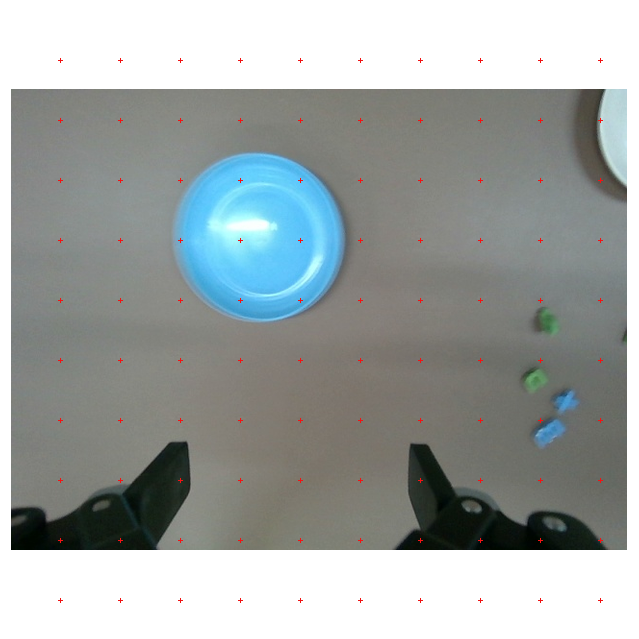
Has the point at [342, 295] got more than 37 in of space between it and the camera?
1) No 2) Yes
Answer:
1
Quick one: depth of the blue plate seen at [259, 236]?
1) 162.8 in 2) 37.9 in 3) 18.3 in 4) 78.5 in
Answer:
3
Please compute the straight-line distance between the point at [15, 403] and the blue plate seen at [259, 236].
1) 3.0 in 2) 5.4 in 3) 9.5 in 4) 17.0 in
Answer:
4
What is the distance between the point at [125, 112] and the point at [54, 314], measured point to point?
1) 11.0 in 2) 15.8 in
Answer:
1
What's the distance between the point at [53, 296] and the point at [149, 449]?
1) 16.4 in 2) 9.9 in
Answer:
2
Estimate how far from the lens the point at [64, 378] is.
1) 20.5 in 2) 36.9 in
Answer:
1
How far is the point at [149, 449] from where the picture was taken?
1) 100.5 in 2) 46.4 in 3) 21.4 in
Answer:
3
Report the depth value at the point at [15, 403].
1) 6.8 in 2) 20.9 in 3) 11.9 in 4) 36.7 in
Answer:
2
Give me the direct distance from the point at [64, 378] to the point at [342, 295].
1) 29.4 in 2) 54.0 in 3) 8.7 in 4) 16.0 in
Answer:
4
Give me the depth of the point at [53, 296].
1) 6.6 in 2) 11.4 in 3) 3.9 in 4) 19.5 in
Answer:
4
